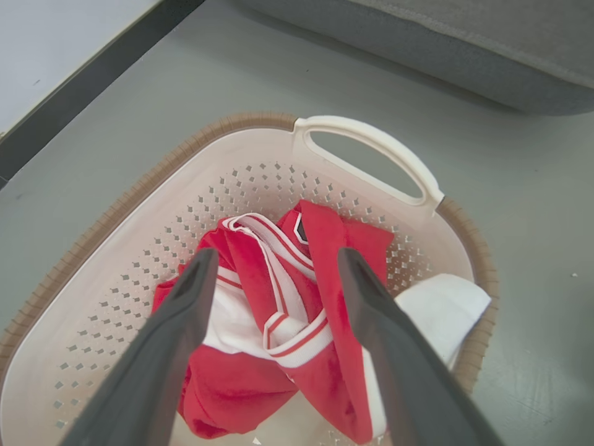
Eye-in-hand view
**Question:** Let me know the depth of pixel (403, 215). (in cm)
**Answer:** 20.6 cm.

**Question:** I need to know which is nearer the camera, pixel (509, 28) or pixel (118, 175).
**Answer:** Pixel (509, 28).

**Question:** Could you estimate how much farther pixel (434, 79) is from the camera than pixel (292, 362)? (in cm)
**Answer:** 26.7 cm.

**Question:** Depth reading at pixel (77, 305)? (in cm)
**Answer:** 20.5 cm.

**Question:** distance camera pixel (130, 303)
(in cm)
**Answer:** 25.3 cm.

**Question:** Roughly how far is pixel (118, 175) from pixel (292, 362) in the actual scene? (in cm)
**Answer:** 33.0 cm.

